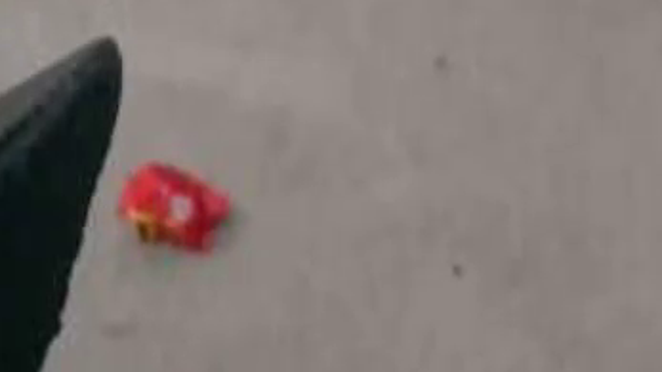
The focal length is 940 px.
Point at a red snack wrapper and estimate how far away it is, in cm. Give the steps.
Position in the image: (178, 208)
Endpoints: (124, 186), (215, 231)
Size in the image = sqrt((215 - 124)^2 + (231 - 186)^2) = 102 px
Physical size ≈ 6.3 cm
Depth = focal length * physical size / size in the image = 940 * 6.3 / 102 = 58.1 cm
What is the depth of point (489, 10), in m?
0.82
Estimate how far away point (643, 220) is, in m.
0.65
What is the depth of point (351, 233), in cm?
62.8
